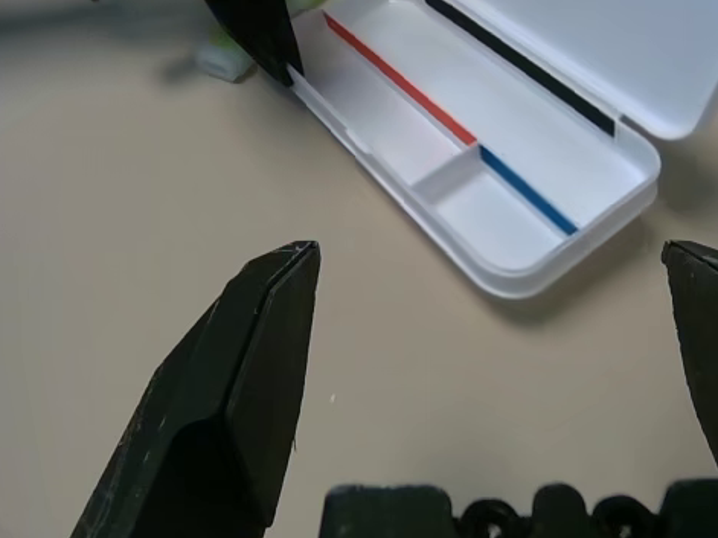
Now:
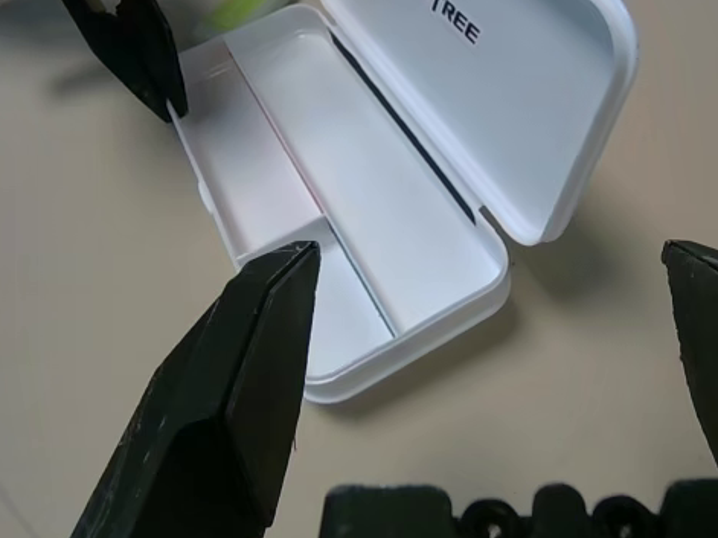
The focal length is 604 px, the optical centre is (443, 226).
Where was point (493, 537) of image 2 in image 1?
on the gripper
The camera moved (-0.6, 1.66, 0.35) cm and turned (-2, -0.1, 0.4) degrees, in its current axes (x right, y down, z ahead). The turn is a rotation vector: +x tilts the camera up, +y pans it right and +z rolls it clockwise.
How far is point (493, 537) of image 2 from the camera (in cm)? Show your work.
Same point in image 1: it moves with the camera, so can't triangulate
Depth by eye ≈ 6.2 cm
